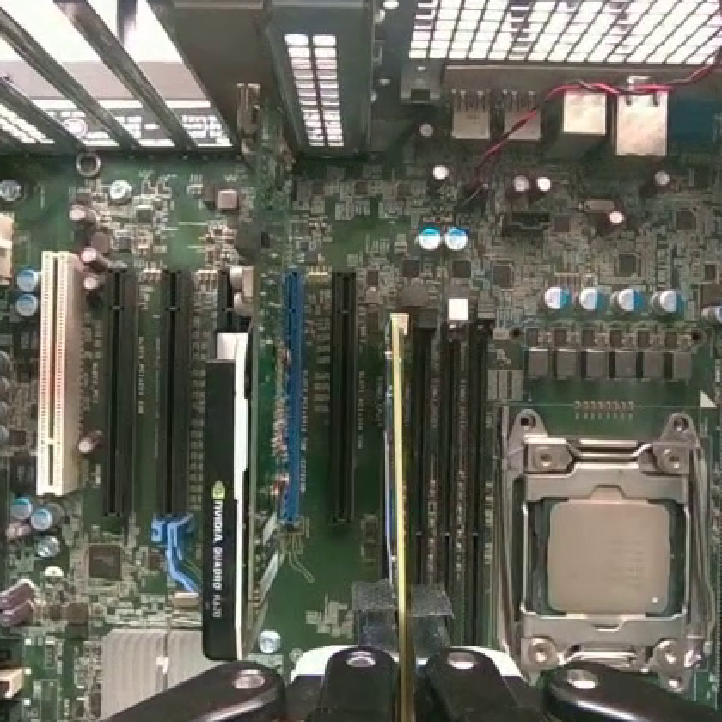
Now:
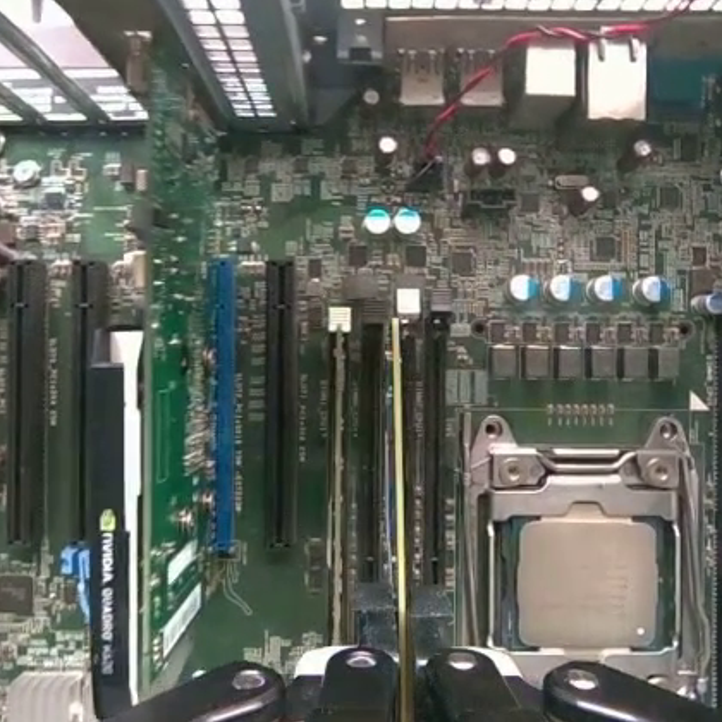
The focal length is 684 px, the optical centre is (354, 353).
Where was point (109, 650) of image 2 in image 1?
[218, 598]
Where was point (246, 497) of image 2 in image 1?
[310, 479]
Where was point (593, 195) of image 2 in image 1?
[619, 218]
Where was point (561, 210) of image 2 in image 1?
[589, 231]
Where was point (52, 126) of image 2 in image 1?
[144, 150]
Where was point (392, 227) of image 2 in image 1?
[442, 244]
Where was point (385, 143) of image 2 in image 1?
[439, 171]
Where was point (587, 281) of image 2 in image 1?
[611, 293]
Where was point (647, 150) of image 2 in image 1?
[666, 180]
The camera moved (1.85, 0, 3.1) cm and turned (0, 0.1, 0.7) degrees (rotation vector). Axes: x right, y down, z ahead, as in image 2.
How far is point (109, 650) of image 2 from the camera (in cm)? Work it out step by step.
Same point in image 1: (218, 598)
Lens distortion: small
With the camera's turn undone = (218, 598) rotated by (0, -0.1, -0.7) degrees = (220, 600)
Shift in x = 220 - 109 = 111 px
Pixels from centre = 220 - 354 = -134 px
Depth = (focal length * move right - pixels from centre * move ahead) / shift = (684 * 1.85 - (-134) * 3.1) / 111 = (1265.4 - (-415.4)) / 111 = 1680.8 / 111 = 15.1 cm
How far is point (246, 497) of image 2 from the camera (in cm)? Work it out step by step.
Same point in image 1: (310, 479)
Lens distortion: small
With the camera's turn undone = (310, 479) rotated by (0, -0.1, -0.7) degrees = (310, 480)
Shift in x = 310 - 246 = 64 px
Pixels from centre = 310 - 354 = -44 px
Depth = (focal length * move right - pixels from centre * move ahead) / shift = (684 * 1.85 - (-44) * 3.1) / 64 = (1265.4 - (-136.4)) / 64 = 1401.8 / 64 = 21.9 cm
